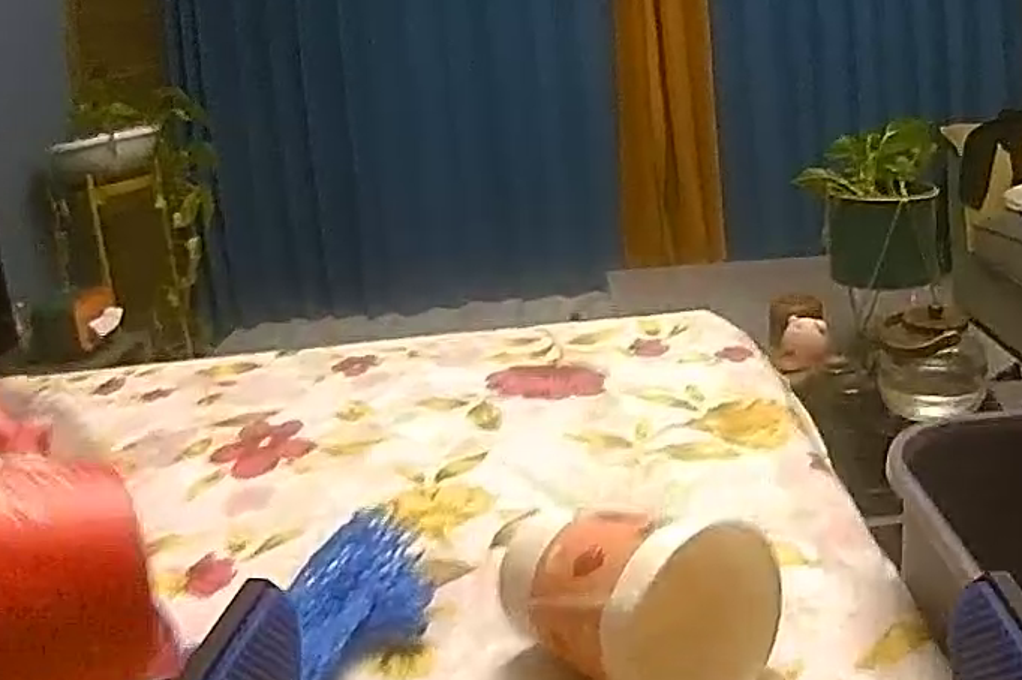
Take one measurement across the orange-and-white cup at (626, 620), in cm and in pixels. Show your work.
Real size ≈ 9.3 cm
Edge pixels: (506, 610), (775, 633)
Size in the image = √((775 − 506)² + (633 − 610)²) = 270 px
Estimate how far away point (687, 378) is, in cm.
59.9
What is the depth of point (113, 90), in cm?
239.6
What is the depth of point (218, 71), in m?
3.135
